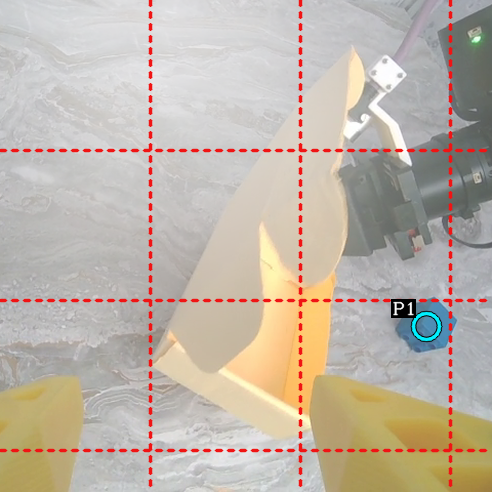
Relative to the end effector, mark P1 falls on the right.
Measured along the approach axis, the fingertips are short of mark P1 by 23.4 cm.
